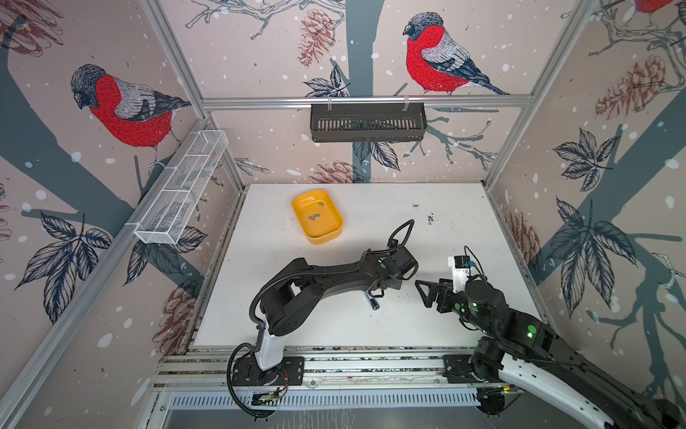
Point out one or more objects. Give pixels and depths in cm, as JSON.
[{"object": "yellow plastic tray", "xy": [321, 221], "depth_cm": 110.2}, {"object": "black hanging wire basket", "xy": [342, 122], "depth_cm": 108.0}, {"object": "aluminium frame corner post", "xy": [154, 11], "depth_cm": 72.2}, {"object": "aluminium top crossbar", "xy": [205, 99], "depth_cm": 93.8}, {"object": "aluminium base rail", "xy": [380, 378], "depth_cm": 73.8}, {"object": "white wire mesh basket", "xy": [181, 181], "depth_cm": 81.3}]
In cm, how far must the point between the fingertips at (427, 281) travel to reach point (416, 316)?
18.0
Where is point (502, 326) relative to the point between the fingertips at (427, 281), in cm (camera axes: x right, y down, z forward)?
9.0, 3.1, -21.1
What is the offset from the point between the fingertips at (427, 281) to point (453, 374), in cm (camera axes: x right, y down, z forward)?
7.0, 26.1, -0.8
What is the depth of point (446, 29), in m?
0.803
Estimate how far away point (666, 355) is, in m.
0.558
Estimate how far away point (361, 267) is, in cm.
59.8
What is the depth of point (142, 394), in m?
0.697
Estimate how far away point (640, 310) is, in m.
0.598
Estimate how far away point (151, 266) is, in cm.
74.3
